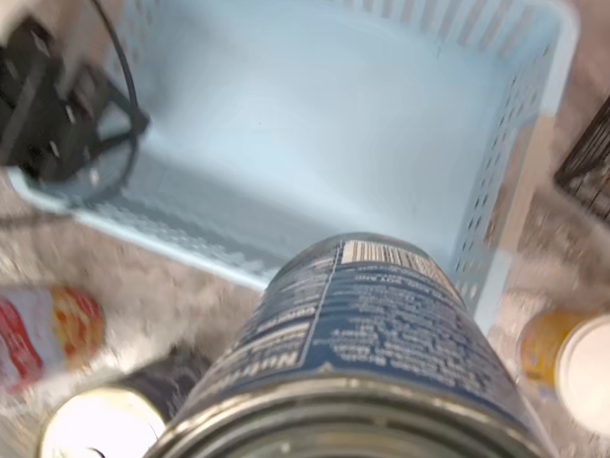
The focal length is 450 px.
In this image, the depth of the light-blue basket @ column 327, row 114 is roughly 35.3 cm.
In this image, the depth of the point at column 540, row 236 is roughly 32.4 cm.
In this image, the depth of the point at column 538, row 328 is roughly 30.0 cm.
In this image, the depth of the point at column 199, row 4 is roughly 37.4 cm.
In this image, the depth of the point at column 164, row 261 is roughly 36.0 cm.
